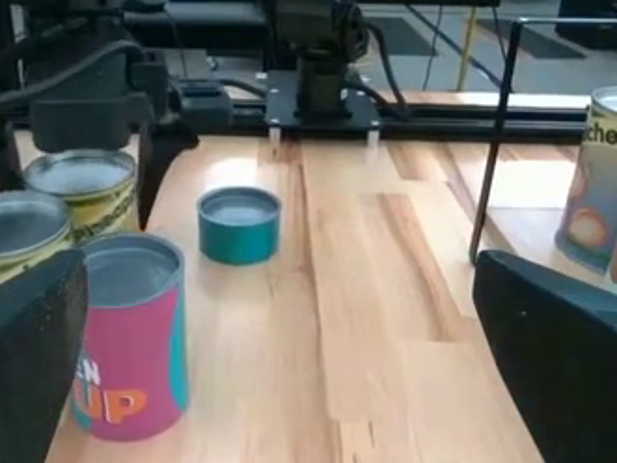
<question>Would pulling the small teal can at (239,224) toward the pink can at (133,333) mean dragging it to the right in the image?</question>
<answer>no</answer>
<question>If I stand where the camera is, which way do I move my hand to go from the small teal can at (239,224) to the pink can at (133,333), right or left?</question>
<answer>left</answer>
